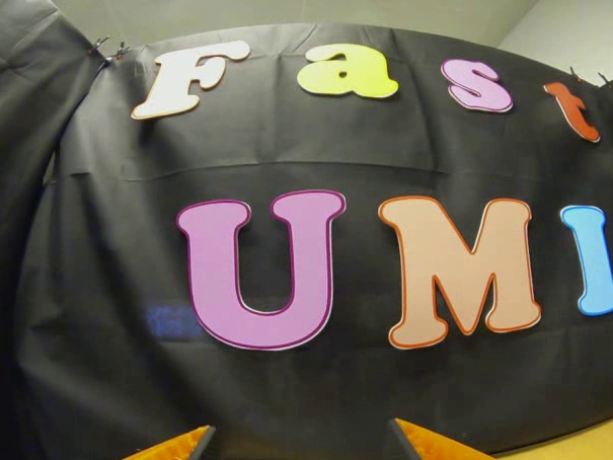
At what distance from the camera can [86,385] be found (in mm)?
477

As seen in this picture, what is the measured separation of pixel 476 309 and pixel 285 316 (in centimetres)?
35.2

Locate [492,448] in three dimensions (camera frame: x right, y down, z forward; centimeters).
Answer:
(40.5, 49.4, 44.6)

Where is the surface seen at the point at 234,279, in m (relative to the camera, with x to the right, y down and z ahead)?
(-0.132, 0.100, 0.576)

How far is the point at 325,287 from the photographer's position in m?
0.553

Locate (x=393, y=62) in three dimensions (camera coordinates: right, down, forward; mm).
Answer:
(234, -537, 764)

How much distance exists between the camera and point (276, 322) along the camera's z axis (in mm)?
546

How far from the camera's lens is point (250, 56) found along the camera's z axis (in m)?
0.777

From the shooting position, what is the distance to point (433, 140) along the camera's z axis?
66.4cm

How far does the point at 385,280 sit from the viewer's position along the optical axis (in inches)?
21.73

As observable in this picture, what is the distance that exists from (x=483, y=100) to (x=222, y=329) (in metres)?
0.873

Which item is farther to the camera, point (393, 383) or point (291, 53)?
point (291, 53)

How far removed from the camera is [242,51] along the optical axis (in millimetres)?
783

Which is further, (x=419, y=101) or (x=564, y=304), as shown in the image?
(x=419, y=101)

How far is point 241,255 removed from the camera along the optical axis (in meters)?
0.591

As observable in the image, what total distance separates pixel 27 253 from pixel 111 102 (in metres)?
0.495

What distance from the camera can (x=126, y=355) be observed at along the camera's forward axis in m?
0.529

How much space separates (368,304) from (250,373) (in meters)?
0.259

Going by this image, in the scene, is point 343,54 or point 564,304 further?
point 343,54

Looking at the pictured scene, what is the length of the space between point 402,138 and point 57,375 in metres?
0.935

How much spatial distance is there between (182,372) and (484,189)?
0.735m
